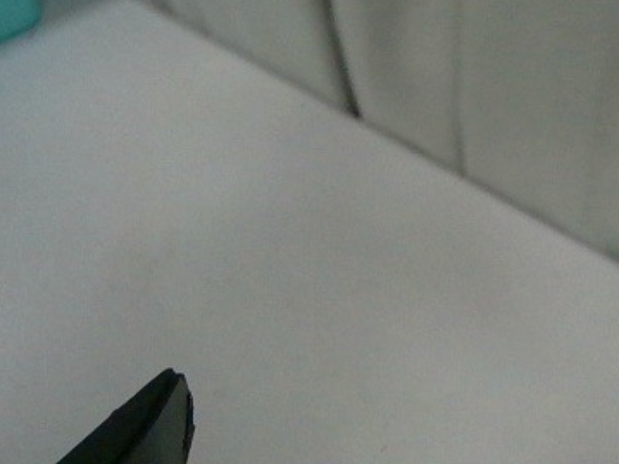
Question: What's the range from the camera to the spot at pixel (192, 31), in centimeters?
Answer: 50.5 centimeters

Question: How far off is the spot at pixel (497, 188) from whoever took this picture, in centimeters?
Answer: 36.4 centimeters

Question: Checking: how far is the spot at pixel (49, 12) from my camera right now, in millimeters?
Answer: 557 millimeters

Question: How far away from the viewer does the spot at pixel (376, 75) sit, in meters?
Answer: 0.369 meters

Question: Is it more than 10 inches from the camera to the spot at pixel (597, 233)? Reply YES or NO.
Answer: YES

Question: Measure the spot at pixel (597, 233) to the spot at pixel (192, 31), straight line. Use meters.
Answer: 0.323 meters

